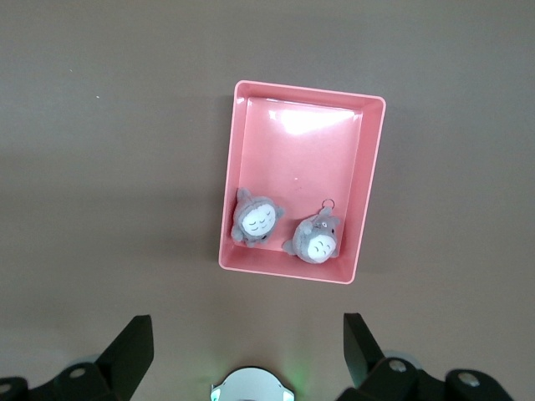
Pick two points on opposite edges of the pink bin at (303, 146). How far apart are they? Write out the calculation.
Actual size ≈ 24.7 cm
Edges: (227, 174), (370, 191)
Size in the image = √((370 − 227)² + (191 − 174)²) = 144 px
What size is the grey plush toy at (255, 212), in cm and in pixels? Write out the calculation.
Actual size ≈ 9.3 cm
Edges: (242, 240), (263, 196)
Size in the image = √((263 − 242)² + (240 − 196)²) = 49 px
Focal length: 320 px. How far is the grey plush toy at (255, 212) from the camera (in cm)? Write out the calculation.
Depth = focal length × actual size / size in the image = 320 × 9.3 / 49 = 60.7 cm
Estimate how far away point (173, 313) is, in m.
0.712
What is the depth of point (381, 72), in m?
0.587
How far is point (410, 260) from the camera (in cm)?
66.2
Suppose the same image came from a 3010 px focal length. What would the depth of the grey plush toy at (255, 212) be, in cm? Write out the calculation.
Depth = focal length × actual size / size in the image = 3010 × 9.3 / 49 = 571.3 cm
